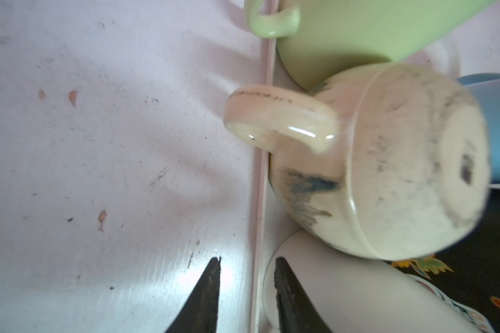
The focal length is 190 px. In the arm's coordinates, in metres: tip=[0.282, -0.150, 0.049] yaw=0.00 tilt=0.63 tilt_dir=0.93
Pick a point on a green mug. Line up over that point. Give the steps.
Green mug: pixel (334, 35)
Where the gripper would land: (222, 242)
Gap right in the picture ≈ 0.048 m
Gap up in the picture ≈ 0.118 m
Picture right, in the arm's axes = (cos(yaw), sin(yaw)) = (cos(0.00), sin(0.00)) = (1.000, 0.000)
Picture up, in the arm's axes = (-sin(yaw), cos(yaw)) = (0.000, 1.000)
Move = gap right × picture right + gap up × picture up = 0.048 × (1.000, 0.000) + 0.118 × (0.000, 1.000) = (0.048, 0.118) m
Target = tip + move = (0.282, -0.150) + (0.048, 0.118) = (0.330, -0.032) m
Distance to move = √(0.048² + 0.118²) = 0.127 m
Already lined up (within 0.02 m)? 0.127 ≥ 0.02, so no
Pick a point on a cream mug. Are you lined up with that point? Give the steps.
Cream mug: pixel (378, 148)
Where the gripper would land: (222, 242)
Gap right in the picture ≈ 0.035 m
Gap up in the picture ≈ 0.055 m
Picture right, in the arm's axes = (cos(yaw), sin(yaw)) = (cos(0.00), sin(0.00)) = (1.000, 0.000)
Picture up, in the arm's axes = (-sin(yaw), cos(yaw)) = (0.000, 1.000)
Move = gap right × picture right + gap up × picture up = 0.035 × (1.000, 0.000) + 0.055 × (0.000, 1.000) = (0.035, 0.055) m
Target = tip + move = (0.282, -0.150) + (0.035, 0.055) = (0.317, -0.095) m
Distance to move = √(0.035² + 0.055²) = 0.065 m
Lined up (within 0.02 m)? 0.065 ≥ 0.02, so no
